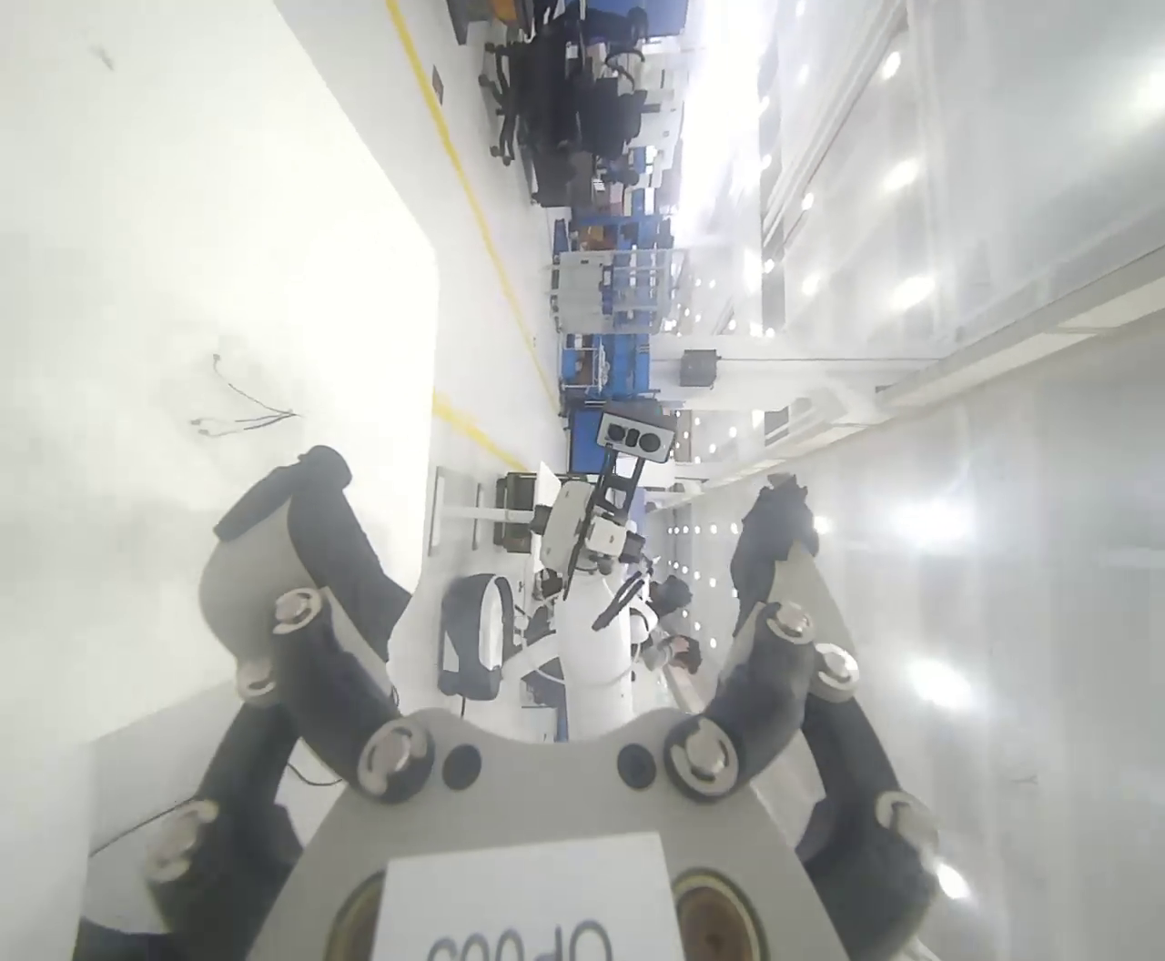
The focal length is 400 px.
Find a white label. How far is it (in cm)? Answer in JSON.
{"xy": [596, 899], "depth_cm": 4.5}
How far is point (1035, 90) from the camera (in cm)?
330.0
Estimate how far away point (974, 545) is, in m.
3.806
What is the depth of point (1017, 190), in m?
3.491
